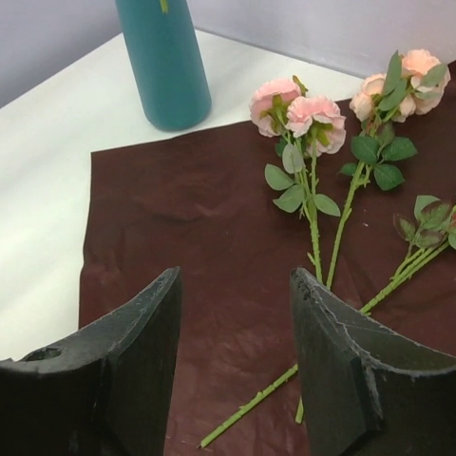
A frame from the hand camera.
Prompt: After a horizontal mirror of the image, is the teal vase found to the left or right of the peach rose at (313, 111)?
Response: right

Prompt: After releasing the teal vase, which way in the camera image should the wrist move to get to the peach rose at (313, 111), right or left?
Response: right

